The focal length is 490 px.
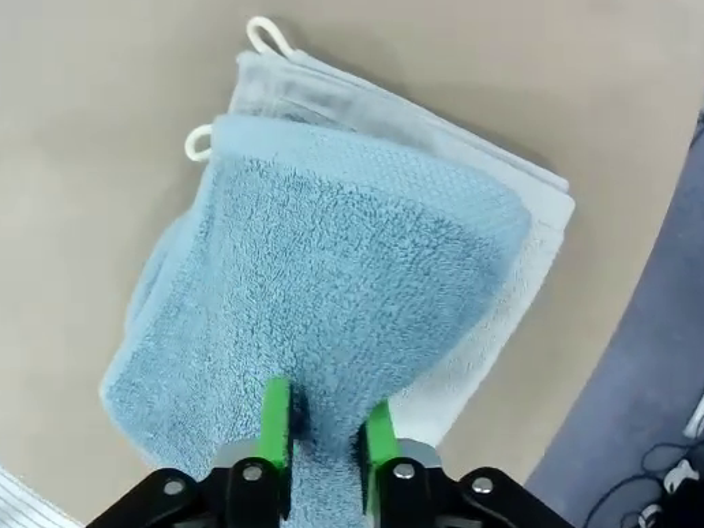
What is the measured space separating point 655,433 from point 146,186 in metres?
1.445

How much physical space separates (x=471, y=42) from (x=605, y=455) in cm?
134.3

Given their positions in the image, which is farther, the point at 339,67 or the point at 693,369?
the point at 693,369

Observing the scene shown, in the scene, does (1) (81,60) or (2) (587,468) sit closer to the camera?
(1) (81,60)

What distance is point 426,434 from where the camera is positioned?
0.881ft

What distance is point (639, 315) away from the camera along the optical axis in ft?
3.693

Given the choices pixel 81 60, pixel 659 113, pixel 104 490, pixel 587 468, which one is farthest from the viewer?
pixel 587 468

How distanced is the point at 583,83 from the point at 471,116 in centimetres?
6.9

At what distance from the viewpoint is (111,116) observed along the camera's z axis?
0.276 meters

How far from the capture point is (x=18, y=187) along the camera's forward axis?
294 millimetres

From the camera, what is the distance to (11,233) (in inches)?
11.84

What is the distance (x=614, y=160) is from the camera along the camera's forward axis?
0.247m

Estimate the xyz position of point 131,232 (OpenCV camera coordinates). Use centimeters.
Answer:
(-13.8, -2.0, 28.8)

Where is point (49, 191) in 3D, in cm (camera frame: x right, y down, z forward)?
(-20.5, -5.0, 29.1)

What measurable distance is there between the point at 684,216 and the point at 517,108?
3.657 feet

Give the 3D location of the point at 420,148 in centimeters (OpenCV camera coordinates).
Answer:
(3.6, -6.0, 25.2)

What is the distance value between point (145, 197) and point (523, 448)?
28.3cm

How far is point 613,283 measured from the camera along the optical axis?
0.259 metres

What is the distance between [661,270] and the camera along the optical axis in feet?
3.601

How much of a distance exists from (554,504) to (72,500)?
134.7 cm

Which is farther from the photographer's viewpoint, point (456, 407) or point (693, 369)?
point (693, 369)

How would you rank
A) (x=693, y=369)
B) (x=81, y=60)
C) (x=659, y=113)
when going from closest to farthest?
(x=659, y=113)
(x=81, y=60)
(x=693, y=369)

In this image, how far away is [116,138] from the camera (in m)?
0.278
